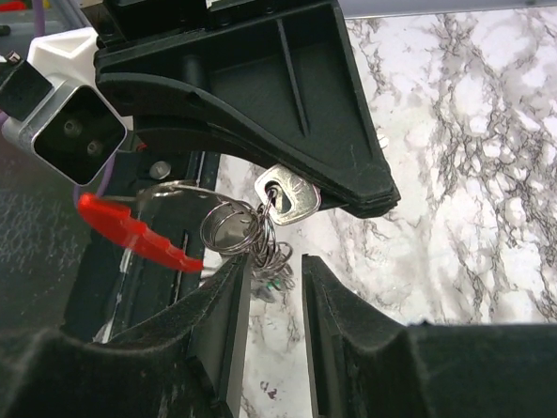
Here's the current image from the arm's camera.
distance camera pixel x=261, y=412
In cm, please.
about 35.2cm

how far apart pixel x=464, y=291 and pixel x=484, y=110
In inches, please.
about 10.6in

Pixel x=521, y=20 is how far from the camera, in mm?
about 583mm

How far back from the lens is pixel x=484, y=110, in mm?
about 501mm

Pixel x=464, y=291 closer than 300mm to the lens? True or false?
false

